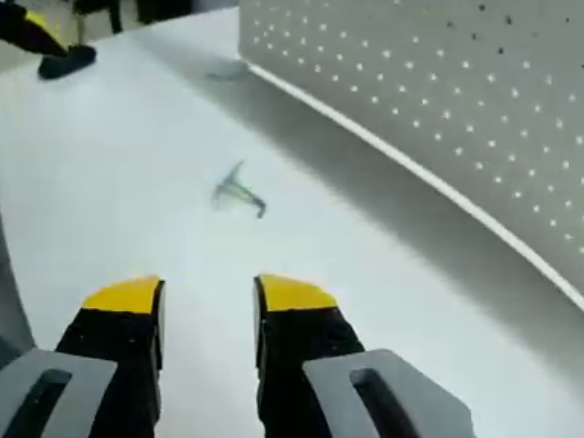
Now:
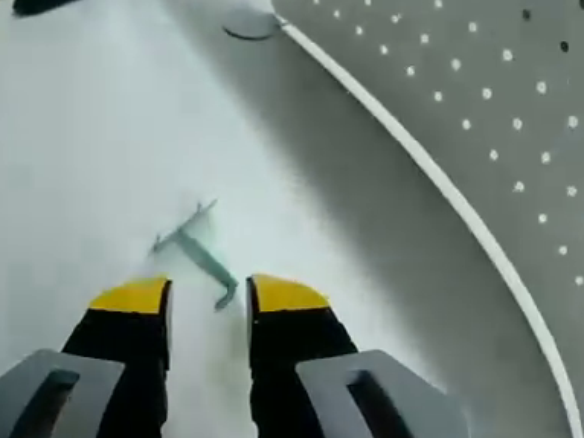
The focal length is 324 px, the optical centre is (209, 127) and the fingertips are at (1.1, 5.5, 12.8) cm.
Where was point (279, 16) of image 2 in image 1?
[246, 60]
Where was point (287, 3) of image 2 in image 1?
[251, 49]
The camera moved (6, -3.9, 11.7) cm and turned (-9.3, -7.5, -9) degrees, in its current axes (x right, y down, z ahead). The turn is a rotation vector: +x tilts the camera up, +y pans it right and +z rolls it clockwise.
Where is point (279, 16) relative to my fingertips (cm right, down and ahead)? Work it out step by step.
Same point in image 1: (246, 60)
Lens distortion: too large to triangulate
Estimated depth ≈ 29.9 cm
Right of the camera ≈ 6.9 cm
Down from the camera ≈ -10.9 cm
Offset = (right, down, depth) − fingertips = (6.9, -10.9, 29.9) − (1.1, 5.5, 12.8) = (5.8, -16.4, 17.1) cm
If I closed now, would that point be between the fingertips? no
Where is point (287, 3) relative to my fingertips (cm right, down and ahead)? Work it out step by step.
Same point in image 1: (251, 49)
Lens distortion: too large to triangulate
Estimated depth ≈ 27.9 cm
Right of the camera ≈ 7.3 cm
Down from the camera ≈ -11.5 cm
Offset = (right, down, depth) − fingertips = (7.3, -11.5, 27.9) − (1.1, 5.5, 12.8) = (6.2, -17.0, 15.1) cm
If I closed now, would that point be between the fingertips? no
